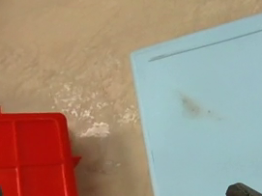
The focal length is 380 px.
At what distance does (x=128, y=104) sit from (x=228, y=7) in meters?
0.139

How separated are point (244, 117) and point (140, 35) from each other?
172 millimetres

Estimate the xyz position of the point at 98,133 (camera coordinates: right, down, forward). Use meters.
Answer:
(-0.034, 0.039, 0.407)

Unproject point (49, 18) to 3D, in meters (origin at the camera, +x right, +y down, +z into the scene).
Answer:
(-0.095, -0.091, 0.457)

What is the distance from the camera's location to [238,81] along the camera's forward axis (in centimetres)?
29.3

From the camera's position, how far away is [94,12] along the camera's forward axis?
44.1 cm

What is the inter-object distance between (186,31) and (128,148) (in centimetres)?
13.4

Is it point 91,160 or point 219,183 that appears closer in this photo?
point 219,183

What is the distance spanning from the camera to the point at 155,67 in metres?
0.316

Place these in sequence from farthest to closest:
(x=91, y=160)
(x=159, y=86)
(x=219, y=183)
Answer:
(x=91, y=160), (x=159, y=86), (x=219, y=183)

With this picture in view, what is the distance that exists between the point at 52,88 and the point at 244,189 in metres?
0.335

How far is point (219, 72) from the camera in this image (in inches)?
11.78

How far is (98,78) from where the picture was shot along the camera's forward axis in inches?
16.61

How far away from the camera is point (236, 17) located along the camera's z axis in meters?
0.392

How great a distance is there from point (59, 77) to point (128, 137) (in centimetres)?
10.9

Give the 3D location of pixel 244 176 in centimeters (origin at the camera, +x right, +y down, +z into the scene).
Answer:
(8.4, 5.8, 27.7)

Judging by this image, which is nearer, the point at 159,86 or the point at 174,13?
the point at 159,86

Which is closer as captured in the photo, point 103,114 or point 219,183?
point 219,183

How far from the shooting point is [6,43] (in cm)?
46.8

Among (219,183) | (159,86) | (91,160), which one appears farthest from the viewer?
(91,160)

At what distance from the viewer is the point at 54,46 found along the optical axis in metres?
0.447

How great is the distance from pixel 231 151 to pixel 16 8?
0.324 meters

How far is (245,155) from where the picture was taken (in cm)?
27.9
